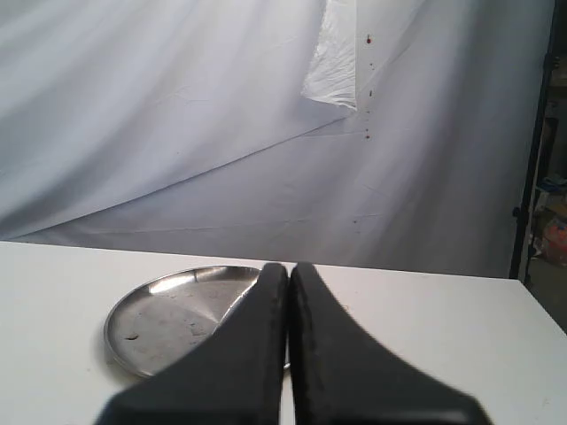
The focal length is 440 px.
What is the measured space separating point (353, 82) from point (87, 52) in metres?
0.699

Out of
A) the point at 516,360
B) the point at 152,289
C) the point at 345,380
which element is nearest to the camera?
the point at 345,380

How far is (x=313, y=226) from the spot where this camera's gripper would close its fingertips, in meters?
1.157

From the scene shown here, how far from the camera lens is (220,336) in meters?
0.078

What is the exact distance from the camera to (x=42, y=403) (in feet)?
1.353

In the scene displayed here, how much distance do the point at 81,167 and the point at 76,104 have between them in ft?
0.582

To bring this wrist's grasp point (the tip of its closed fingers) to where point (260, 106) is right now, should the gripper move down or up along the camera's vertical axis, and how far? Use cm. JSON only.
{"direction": "up", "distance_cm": 27.2}

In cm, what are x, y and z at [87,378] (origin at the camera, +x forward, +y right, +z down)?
(44.8, -19.8, 18.7)

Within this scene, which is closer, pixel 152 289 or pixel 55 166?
pixel 152 289

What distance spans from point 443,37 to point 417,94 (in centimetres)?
15.2

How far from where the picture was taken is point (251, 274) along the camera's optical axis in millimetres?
660

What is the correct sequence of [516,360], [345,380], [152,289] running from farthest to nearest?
1. [152,289]
2. [516,360]
3. [345,380]

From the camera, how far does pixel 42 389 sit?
43.2 centimetres

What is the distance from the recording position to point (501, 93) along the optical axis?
1173mm

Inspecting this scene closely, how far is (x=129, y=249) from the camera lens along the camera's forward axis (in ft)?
4.311

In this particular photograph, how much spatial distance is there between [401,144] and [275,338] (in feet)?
3.889

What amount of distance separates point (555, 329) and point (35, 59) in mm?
1278

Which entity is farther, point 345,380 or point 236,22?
point 236,22

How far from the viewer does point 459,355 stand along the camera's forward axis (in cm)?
50.6

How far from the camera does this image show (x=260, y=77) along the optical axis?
115.9cm

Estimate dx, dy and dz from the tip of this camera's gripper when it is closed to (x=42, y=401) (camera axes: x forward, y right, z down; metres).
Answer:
(0.295, -0.227, 0.161)

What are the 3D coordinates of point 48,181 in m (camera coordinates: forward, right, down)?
(1.259, -0.669, -0.037)

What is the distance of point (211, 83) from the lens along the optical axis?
1.166 meters

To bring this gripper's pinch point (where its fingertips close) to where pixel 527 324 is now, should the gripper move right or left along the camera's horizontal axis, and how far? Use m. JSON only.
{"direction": "right", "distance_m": 0.316}

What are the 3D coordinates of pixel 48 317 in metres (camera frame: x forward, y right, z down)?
(0.556, -0.295, 0.155)

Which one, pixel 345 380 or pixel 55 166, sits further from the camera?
pixel 55 166

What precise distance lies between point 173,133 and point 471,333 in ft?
3.003
